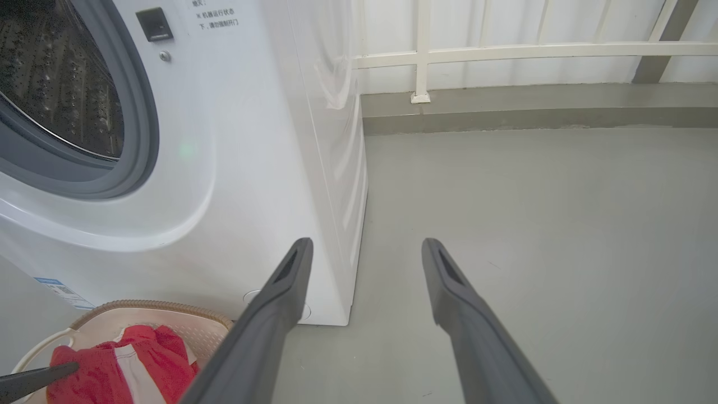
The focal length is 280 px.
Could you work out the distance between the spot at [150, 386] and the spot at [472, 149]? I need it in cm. Going straight from the spot at [150, 386] to the spot at [472, 149] covers 98.4 cm.
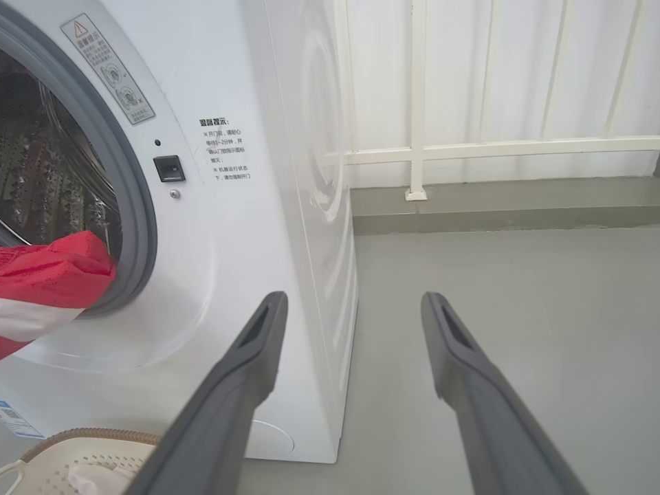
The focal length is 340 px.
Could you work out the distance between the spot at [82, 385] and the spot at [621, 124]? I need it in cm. Going straight from the spot at [82, 385] to the spot at [621, 124] covers 154.6 cm.
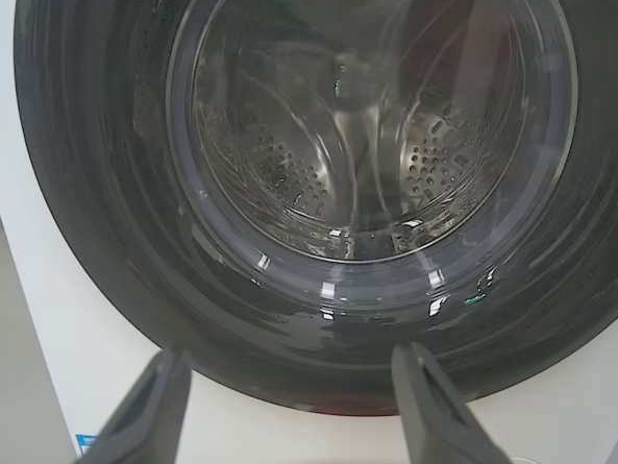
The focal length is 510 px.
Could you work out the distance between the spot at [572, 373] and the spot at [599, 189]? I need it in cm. Going straight from the spot at [572, 373] to the spot at [599, 189] covers 17.0 cm.
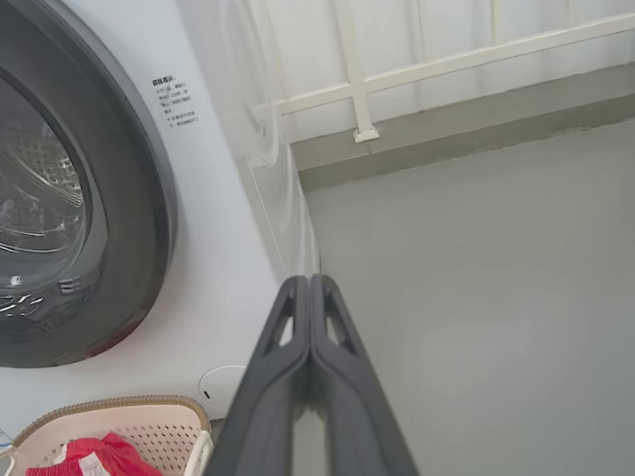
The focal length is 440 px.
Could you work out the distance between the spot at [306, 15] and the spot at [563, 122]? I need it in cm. Going straight from the spot at [306, 15] to the spot at [563, 122] covers 75.9 cm.
